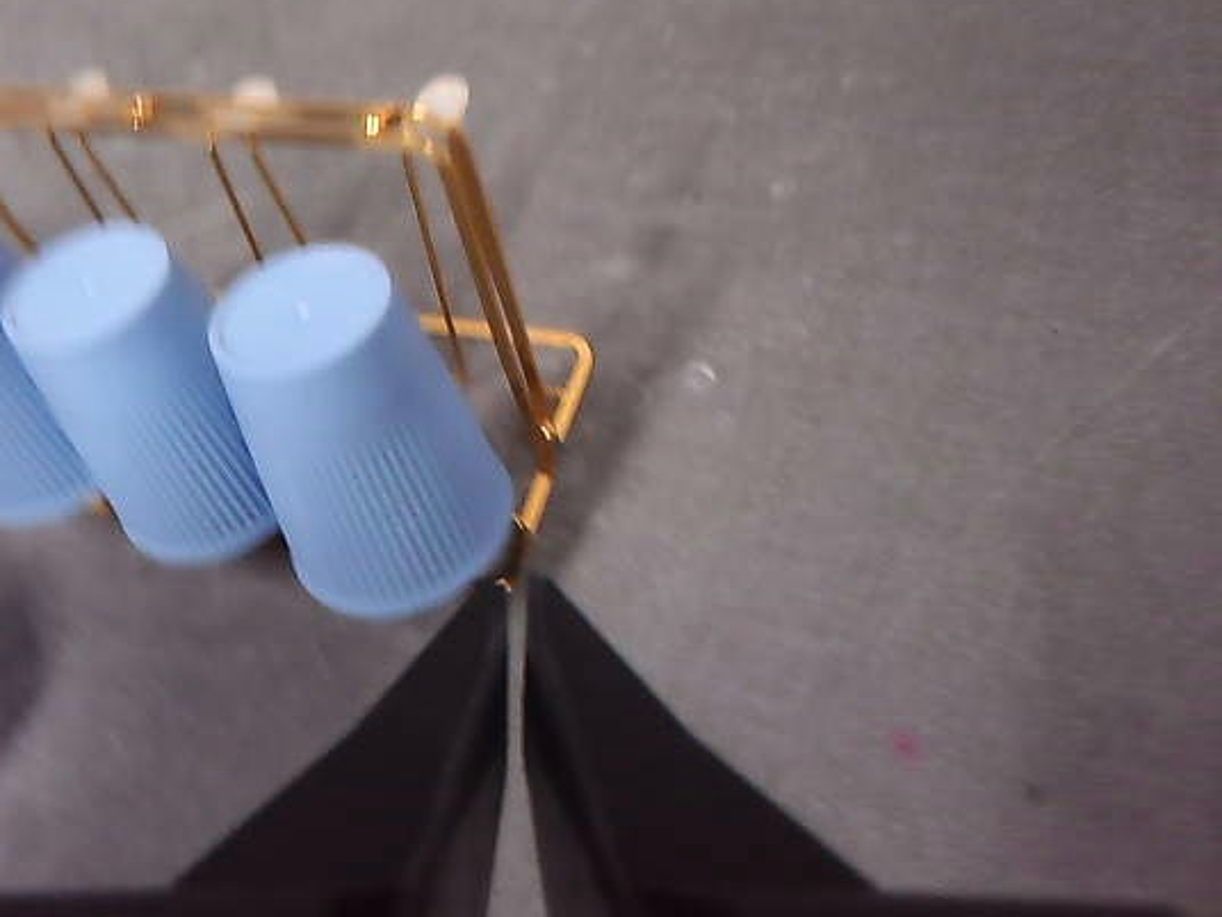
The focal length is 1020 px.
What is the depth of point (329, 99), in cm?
63.0
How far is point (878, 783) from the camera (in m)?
0.321
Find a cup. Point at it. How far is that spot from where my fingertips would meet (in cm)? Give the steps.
Where the fingertips would meet: pixel (518, 613), depth ≈ 12.3 cm
Cup: pixel (388, 484), depth ≈ 30.4 cm
Ahead = object depth - fingertip depth = 30.4 - 12.3 = 18.1 cm
Right of the fingertips ≈ -3.7 cm
Down from the fingertips ≈ 0.5 cm
Straight-line distance = sqrt(ahead^2 + right^2 + down^2) = sqrt(18.1^2 + (-3.7)^2 + 0.5^2) = 18.5 cm
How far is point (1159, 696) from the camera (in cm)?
31.7
